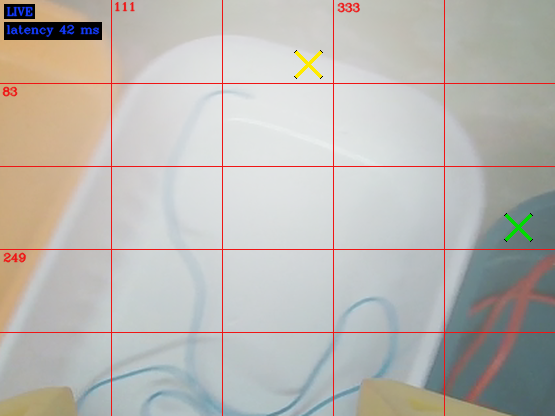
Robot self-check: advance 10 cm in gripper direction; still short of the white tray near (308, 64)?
yes
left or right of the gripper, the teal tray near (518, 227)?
right
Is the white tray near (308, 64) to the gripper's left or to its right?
right
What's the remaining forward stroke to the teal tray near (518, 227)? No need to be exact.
~11 cm
